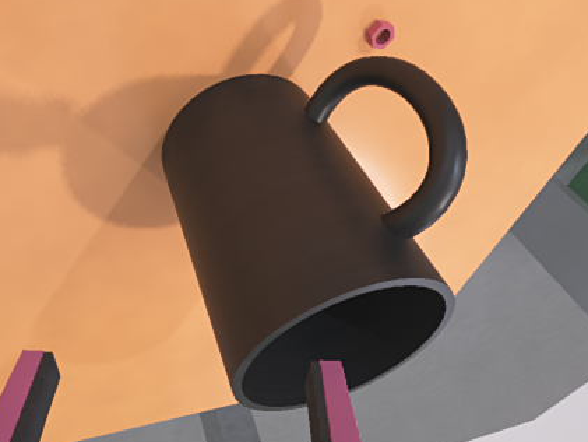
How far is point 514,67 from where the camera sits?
0.246m

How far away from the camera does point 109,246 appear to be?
0.744 ft

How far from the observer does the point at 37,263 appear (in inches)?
8.51

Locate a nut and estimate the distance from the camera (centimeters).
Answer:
(383, 38), 19.9 centimeters

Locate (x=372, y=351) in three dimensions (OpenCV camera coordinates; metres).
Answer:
(0.028, 0.048, 0.184)

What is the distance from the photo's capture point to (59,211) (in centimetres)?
19.9

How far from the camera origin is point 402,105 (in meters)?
0.235

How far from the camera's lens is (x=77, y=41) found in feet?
0.497

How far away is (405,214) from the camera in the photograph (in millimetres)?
141

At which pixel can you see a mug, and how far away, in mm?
[309,230], 137 mm

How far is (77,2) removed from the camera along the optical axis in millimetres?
143

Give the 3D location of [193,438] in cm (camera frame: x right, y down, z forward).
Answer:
(-52.5, 112.2, 247.9)
